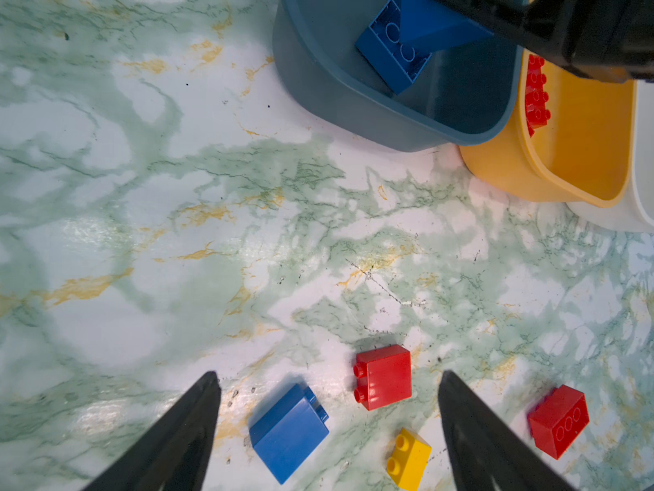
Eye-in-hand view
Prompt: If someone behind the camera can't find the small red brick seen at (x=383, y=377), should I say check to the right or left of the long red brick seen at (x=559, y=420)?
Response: Left.

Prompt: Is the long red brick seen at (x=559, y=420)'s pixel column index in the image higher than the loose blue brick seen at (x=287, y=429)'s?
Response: Yes.

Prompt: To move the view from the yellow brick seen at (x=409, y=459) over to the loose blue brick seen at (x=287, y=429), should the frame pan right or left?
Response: Left.

